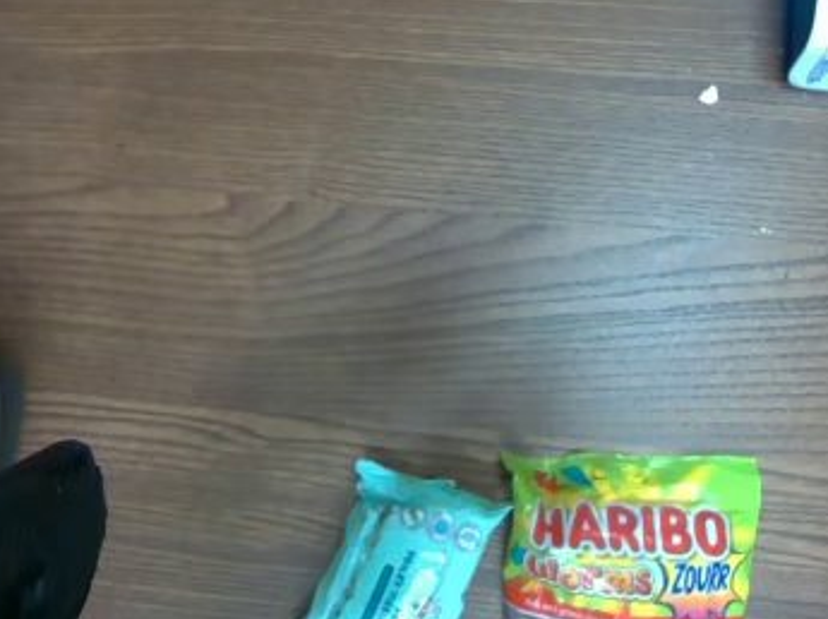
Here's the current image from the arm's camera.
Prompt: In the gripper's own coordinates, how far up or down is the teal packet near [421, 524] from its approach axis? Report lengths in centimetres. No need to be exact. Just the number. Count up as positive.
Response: -24

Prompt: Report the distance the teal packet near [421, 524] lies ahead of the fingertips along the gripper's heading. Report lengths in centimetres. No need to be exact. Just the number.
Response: 21

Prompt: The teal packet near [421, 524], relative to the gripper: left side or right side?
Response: left

